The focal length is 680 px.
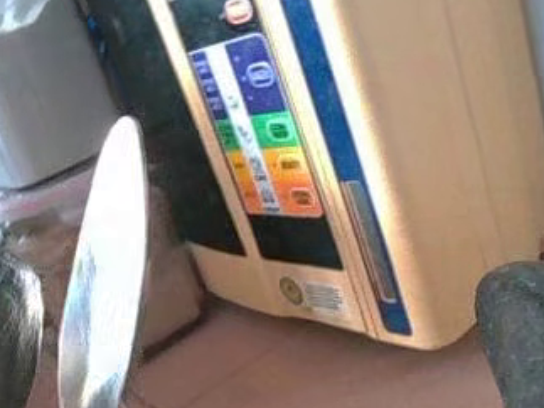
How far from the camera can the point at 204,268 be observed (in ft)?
1.591

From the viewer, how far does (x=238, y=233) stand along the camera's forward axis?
42.1cm

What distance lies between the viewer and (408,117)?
0.317m

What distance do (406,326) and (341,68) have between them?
136mm

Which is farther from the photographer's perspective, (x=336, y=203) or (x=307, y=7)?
(x=336, y=203)

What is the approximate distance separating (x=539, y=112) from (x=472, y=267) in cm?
12.1

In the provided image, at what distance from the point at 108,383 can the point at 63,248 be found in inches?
12.42

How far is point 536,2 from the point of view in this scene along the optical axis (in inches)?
15.85

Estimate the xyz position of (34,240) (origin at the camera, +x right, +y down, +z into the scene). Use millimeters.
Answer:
(-162, 24, 444)

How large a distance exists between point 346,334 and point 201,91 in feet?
0.573

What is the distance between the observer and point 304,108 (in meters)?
0.328

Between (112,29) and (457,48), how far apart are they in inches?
8.84

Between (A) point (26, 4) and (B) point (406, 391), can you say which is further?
(A) point (26, 4)

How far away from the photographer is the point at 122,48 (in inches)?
17.28

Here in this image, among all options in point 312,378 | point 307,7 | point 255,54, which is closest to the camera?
point 307,7

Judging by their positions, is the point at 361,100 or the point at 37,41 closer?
the point at 361,100

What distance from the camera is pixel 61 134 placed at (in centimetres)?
46.0

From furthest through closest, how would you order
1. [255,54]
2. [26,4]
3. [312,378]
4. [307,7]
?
[26,4]
[312,378]
[255,54]
[307,7]

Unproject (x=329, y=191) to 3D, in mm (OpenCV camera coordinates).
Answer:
(28, -6, 341)

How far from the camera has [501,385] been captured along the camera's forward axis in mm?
95

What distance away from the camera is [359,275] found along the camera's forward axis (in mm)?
352

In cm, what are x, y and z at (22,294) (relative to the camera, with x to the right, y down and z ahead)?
(-3.4, 1.2, 8.9)

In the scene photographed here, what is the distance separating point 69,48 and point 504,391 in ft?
1.406
